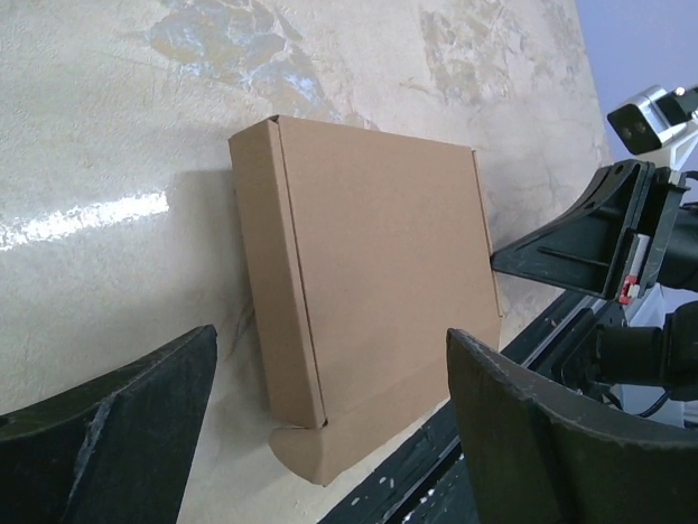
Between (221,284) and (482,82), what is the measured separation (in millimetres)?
325

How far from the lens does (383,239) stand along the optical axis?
0.230m

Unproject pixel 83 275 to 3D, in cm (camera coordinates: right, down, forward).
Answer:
(-11.1, 0.6, 18.1)

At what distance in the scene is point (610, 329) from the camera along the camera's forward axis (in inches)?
18.75

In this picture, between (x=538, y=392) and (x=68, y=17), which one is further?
(x=68, y=17)

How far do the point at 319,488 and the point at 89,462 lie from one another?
7.66 inches

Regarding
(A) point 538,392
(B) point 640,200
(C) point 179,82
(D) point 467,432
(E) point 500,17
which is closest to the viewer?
(A) point 538,392

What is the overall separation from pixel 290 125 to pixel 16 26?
0.378 ft

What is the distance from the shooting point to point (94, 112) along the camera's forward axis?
0.191m

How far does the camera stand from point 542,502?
2.90 inches

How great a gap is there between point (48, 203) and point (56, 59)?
2.44 inches

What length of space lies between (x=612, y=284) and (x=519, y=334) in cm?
12.0

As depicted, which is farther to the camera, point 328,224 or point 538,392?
point 328,224

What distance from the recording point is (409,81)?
33.8 centimetres

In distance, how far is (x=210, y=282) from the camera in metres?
0.217

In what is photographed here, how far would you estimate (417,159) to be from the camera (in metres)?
0.263

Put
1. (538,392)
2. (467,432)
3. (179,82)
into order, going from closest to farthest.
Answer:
1. (538,392)
2. (467,432)
3. (179,82)

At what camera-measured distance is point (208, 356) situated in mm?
140

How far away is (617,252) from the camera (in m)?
0.302

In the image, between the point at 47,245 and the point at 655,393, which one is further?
the point at 655,393

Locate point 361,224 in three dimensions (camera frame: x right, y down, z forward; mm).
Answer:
(6, -19, 217)

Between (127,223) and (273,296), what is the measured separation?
7.4 cm

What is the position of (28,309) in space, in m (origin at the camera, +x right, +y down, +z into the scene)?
(-0.124, 0.018, 0.168)
